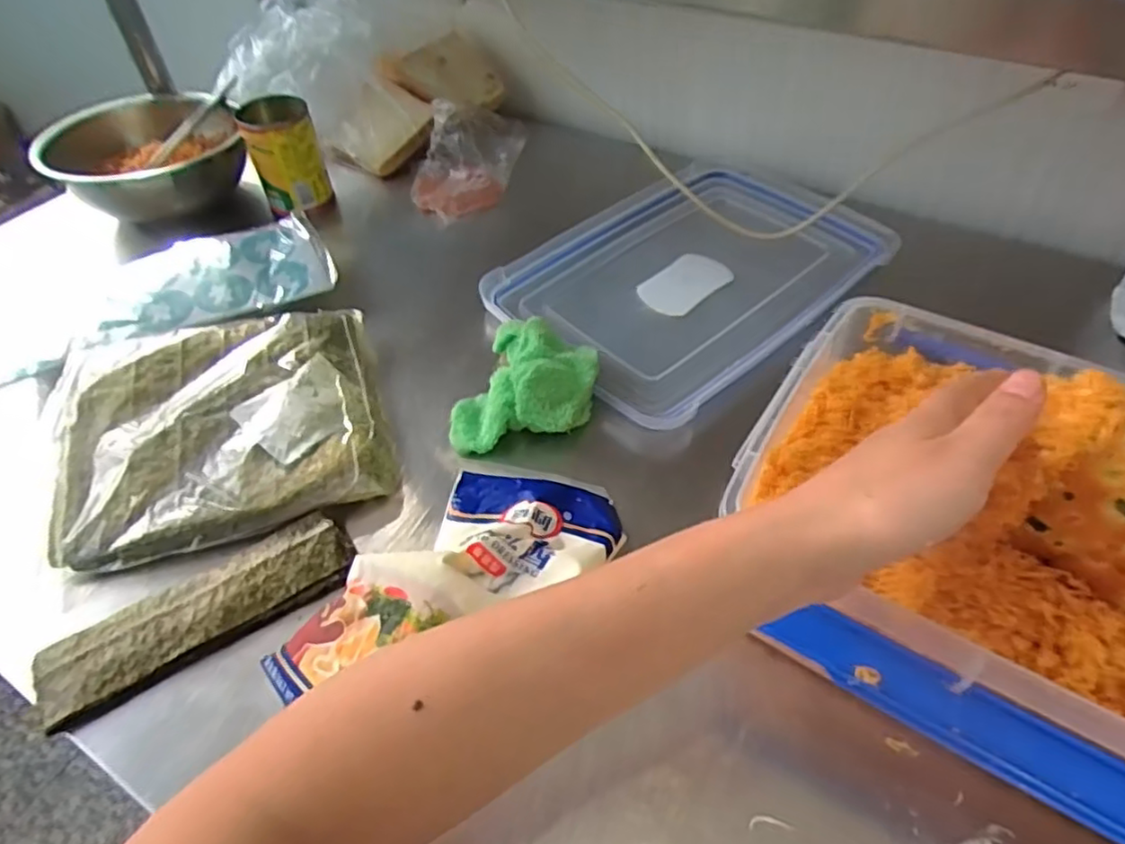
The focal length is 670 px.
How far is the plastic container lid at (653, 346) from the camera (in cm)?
64.6
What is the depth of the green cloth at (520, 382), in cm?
52.3
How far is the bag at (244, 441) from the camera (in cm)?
50.7
